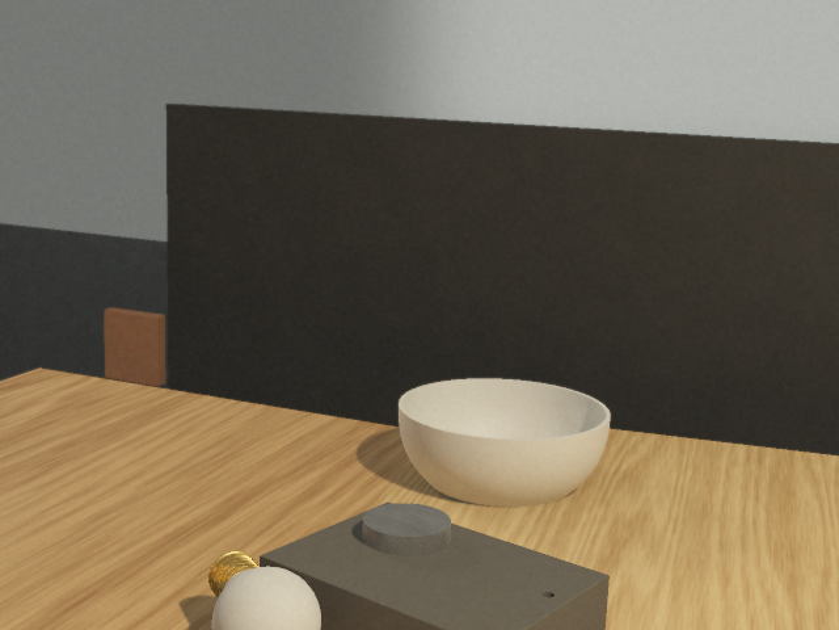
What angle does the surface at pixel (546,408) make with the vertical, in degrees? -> 10°.
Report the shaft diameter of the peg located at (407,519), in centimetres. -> 4.8 centimeters.
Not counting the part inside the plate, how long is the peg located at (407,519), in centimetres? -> 1.1 centimeters.
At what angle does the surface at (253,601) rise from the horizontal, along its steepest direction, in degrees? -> 43°.
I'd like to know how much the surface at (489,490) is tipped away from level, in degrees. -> 58°.
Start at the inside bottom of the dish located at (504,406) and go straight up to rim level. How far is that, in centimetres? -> 5.0 centimeters.
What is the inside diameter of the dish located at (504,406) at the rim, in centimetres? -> 13.9 centimeters.
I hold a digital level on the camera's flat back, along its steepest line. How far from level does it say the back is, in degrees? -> 78°.
